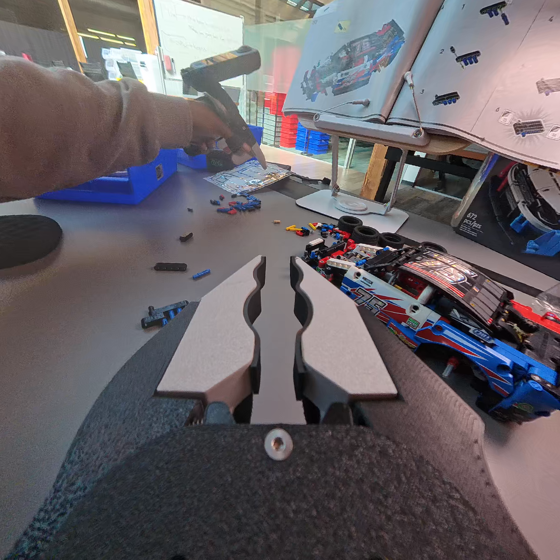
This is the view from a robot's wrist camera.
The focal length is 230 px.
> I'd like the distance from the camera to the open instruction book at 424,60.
approximately 34.5 centimetres
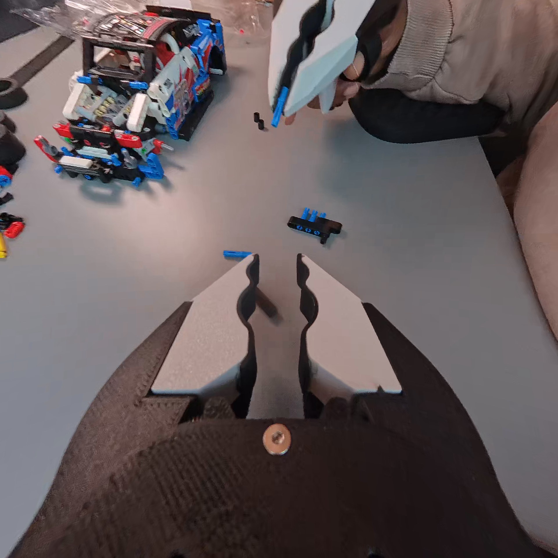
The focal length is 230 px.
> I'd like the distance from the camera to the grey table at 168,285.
approximately 18.6 centimetres
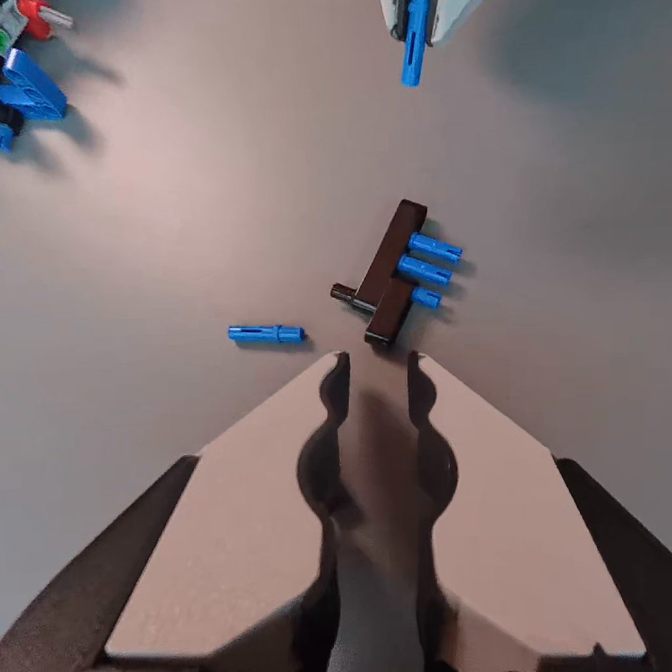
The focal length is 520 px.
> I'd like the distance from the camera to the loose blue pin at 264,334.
approximately 16.7 centimetres
